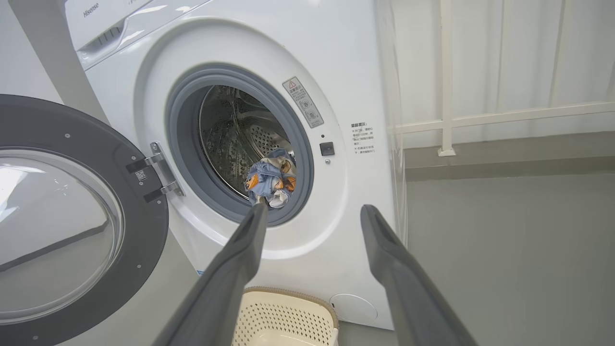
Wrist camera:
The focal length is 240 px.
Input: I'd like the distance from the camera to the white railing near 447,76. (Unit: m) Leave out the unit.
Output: 0.984
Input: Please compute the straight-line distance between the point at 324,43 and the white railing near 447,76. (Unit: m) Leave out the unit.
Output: 0.955
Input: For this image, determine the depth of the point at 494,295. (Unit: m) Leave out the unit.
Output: 0.559
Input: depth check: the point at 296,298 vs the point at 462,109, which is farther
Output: point at 462,109
